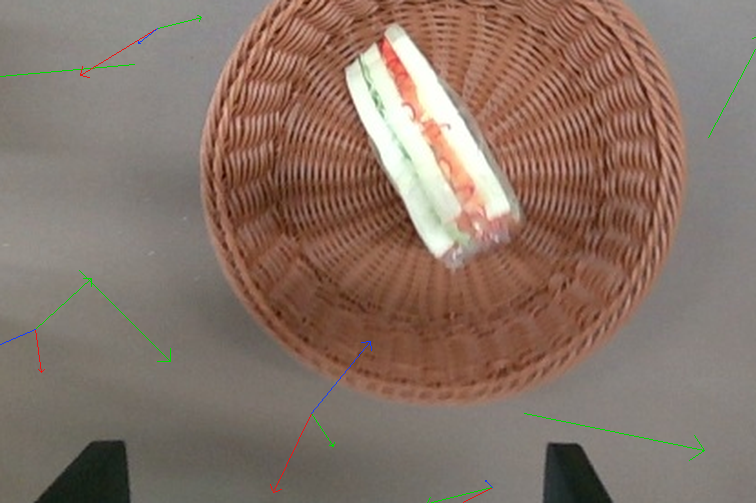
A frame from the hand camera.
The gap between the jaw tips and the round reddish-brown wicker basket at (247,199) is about 310mm.
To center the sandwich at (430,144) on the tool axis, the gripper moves 33mm right and 59mm up.
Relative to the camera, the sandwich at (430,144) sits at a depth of 381mm.
